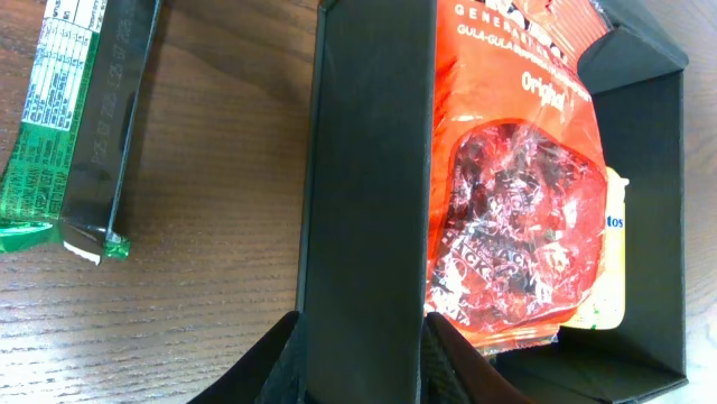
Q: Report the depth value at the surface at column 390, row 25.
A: Approximately 12.6 cm
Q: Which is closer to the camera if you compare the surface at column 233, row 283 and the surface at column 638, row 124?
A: The surface at column 233, row 283
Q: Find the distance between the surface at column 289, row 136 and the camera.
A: Approximately 16.8 cm
